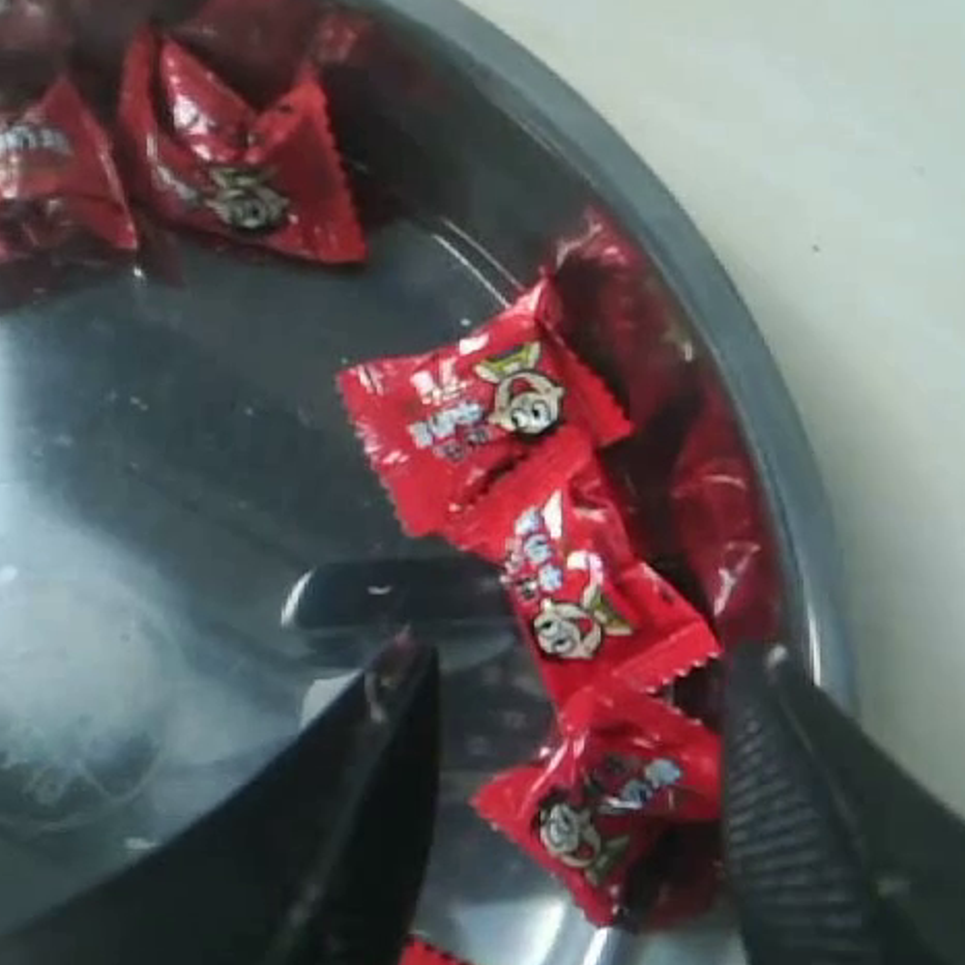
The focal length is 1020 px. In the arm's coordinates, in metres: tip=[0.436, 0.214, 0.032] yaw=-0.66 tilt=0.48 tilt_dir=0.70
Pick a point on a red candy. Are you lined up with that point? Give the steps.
Red candy: pixel (607, 800)
Spot straight below the gripper: (561, 678)
Offset right in the picture ≈ 0.007 m
Offset up in the picture ≈ -0.017 m
Picture right, in the arm's axes = (cos(yaw), sin(yaw)) = (cos(-0.66), sin(-0.66)) = (0.790, -0.613)
Picture up, in the arm's axes = (-sin(yaw), cos(yaw)) = (0.613, 0.790)
Move = offset right * picture right + offset up * picture up = 0.007 * (0.790, -0.613) + (-0.017) * (0.613, 0.790) = (-0.005, -0.018) m
Target = tip + move = (0.436, 0.214) + (-0.005, -0.018) = (0.431, 0.196) m
Distance to move = sqrt((-0.005)^2 + (-0.018)^2) = 0.019 m
Lined up (within 0.02 m)? 0.019 < 0.02, so yes
